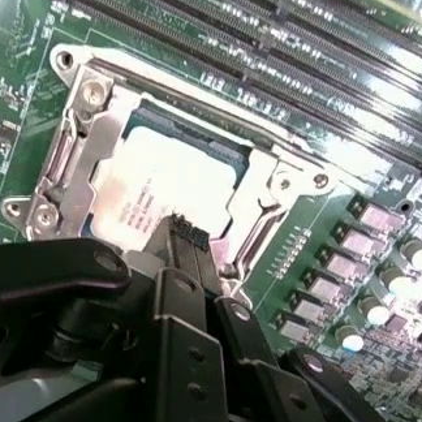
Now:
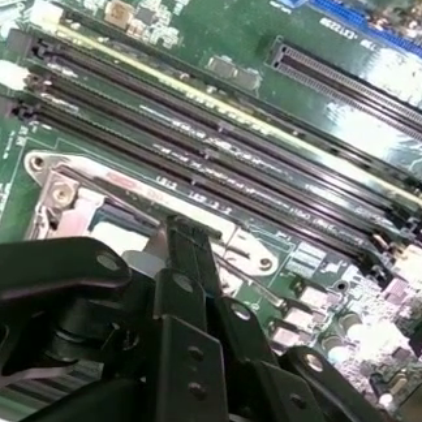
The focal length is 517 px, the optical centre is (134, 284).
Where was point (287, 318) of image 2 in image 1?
[344, 243]
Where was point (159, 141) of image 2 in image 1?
[207, 28]
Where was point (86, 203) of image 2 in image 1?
[121, 105]
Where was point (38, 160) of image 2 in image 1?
[66, 57]
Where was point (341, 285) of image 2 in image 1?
[405, 206]
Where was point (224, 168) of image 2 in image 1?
[281, 60]
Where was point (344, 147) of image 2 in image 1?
[421, 31]
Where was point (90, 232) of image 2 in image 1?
[124, 140]
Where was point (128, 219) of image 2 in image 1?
[167, 125]
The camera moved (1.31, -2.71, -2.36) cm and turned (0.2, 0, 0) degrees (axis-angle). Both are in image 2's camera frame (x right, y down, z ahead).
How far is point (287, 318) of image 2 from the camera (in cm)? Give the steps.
Same point in image 1: (344, 243)
Lens distortion: small
Without the rotation = (344, 243) rotated by (-0.2, 0, 0) degrees = (344, 245)
Parallax in y = 245 - 318 = -73 px
Pixels from centre = 245 - 284 = -39 px
Depth = (focal length * move down - pixels from centre * move ahead) / parallax = (517 * (-2.71) - (-39) * (-2.36)) / (-73) = (-1401.07 - 92.04) / (-73) = -1493.11 / (-73) = 20.5 cm
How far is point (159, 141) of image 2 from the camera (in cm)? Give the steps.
Same point in image 1: (207, 28)
Lens distortion: small
Without the rotation = (207, 28) rotated by (-0.2, 0, 0) degrees = (207, 30)
Parallax in y = 30 - 141 = -111 px
Pixels from centre = 30 - 284 = -254 px
Depth = (focal length * move down - pixels from centre * move ahead) / parallax = (517 * (-2.71) - (-254) * (-2.36)) / (-111) = (-1401.07 - 599.44) / (-111) = -2000.51 / (-111) = 18.0 cm
